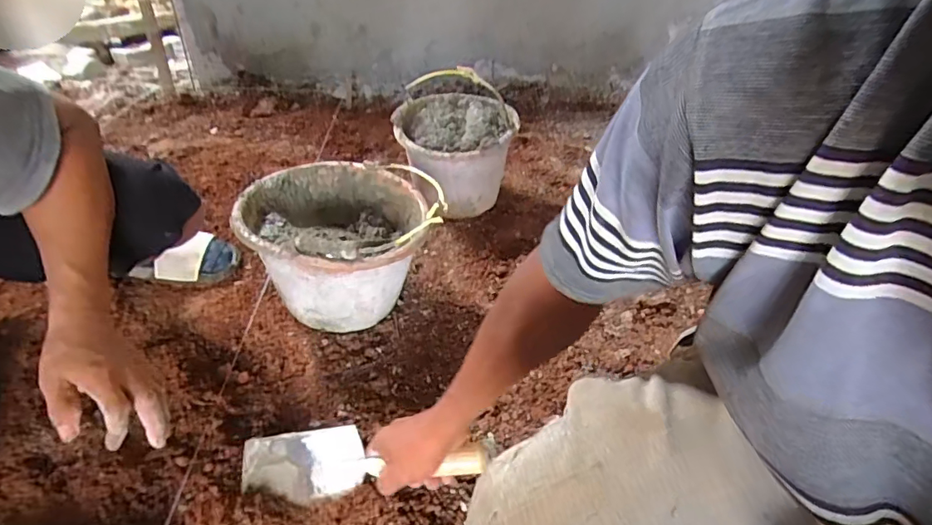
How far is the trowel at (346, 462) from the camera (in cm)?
58.9
